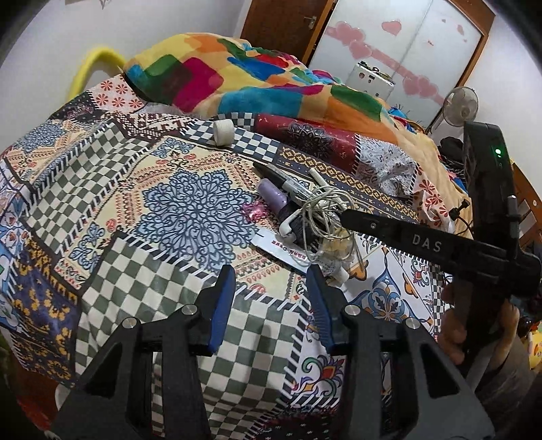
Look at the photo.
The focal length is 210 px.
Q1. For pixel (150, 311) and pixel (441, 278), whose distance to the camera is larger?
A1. Pixel (441, 278)

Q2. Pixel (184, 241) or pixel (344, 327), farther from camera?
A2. Pixel (184, 241)

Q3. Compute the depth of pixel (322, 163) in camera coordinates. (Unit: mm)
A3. 319mm

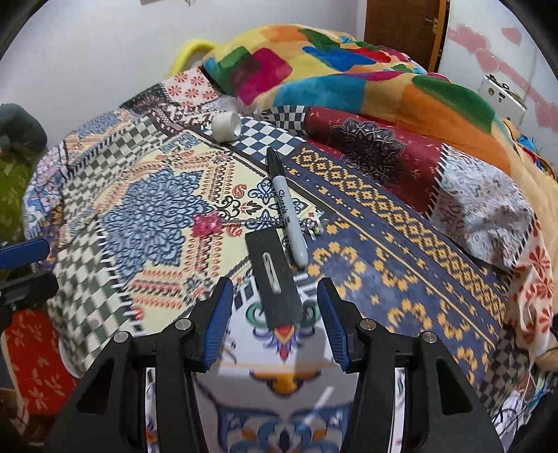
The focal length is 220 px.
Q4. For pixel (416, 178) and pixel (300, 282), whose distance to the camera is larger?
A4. Pixel (416, 178)

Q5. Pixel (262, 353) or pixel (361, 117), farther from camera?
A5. Pixel (361, 117)

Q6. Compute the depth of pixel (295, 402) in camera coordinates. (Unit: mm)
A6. 101mm

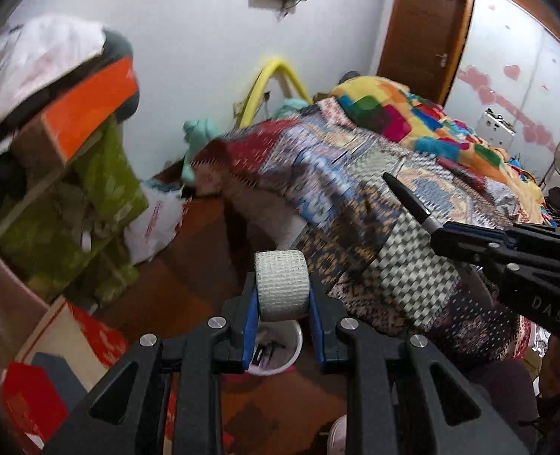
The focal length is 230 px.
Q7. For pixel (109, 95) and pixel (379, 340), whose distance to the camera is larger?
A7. Pixel (109, 95)

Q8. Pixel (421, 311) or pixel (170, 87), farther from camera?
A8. Pixel (170, 87)

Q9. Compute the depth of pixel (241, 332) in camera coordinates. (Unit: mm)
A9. 78mm

